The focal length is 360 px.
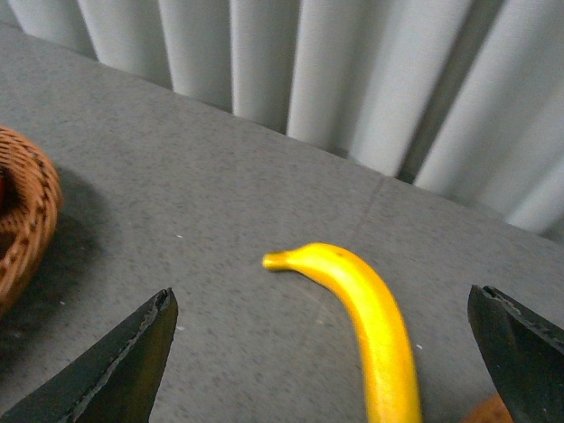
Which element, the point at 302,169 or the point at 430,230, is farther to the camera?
the point at 302,169

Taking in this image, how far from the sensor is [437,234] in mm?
385

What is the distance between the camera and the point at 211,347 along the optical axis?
0.290 metres

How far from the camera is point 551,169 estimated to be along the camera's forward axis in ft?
1.193

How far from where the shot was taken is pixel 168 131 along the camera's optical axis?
46.1 cm

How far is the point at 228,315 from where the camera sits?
309mm

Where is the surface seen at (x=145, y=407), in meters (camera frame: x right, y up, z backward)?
(-0.031, -0.045, -0.082)

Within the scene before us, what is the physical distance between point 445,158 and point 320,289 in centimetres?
20.8

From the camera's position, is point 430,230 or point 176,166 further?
point 176,166

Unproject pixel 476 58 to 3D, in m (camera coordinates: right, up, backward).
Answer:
(0.177, 0.139, -0.325)

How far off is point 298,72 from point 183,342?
1.003ft

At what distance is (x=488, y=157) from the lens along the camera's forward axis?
0.401 meters

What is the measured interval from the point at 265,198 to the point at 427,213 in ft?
0.603

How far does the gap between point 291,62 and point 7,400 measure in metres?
0.427

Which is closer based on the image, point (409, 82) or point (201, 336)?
point (201, 336)

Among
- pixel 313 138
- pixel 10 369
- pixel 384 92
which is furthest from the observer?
pixel 313 138

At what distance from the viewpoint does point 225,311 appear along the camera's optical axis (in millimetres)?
311

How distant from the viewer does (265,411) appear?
0.263m

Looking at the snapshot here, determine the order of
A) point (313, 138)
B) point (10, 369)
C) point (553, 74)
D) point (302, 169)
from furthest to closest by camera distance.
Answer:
point (313, 138) > point (302, 169) > point (553, 74) > point (10, 369)

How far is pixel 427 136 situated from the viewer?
0.399 metres

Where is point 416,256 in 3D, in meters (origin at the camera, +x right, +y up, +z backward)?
(0.136, -0.046, -0.364)

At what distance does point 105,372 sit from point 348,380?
0.251 m

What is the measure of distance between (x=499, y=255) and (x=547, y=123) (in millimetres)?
139
